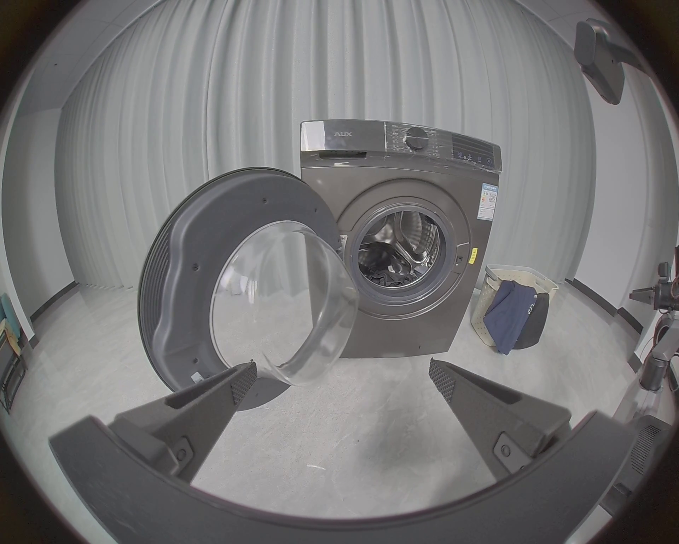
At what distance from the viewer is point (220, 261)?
0.658ft

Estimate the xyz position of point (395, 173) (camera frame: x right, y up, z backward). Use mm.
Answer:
(143, 251, -427)

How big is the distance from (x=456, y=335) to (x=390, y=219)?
27.03 inches

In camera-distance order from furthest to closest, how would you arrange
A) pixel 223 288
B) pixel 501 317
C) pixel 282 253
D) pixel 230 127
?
pixel 230 127, pixel 501 317, pixel 282 253, pixel 223 288

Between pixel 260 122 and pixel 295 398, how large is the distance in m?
1.276

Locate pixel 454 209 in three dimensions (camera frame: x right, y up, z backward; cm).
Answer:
(33.6, 18.1, -46.7)

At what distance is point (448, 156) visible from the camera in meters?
0.390

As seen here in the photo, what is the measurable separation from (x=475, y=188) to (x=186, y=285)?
67.0 cm

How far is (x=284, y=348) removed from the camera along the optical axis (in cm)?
36.2

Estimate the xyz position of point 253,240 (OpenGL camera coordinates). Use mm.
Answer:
(-118, 43, -238)

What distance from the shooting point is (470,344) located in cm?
76.2

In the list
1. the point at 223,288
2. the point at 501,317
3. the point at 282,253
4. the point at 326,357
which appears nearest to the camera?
the point at 223,288

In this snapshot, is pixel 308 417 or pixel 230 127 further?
pixel 230 127

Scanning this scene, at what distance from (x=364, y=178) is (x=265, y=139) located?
0.729 metres

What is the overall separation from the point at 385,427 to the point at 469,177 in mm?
802

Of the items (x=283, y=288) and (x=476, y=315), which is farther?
(x=476, y=315)

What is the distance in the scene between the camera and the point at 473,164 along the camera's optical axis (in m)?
0.390

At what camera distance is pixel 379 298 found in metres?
0.598

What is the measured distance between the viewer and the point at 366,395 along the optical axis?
589 millimetres

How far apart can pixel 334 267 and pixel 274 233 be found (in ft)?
0.491

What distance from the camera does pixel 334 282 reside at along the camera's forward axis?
0.397 metres

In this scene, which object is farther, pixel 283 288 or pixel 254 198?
pixel 283 288

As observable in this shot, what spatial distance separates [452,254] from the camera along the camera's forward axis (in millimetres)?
527
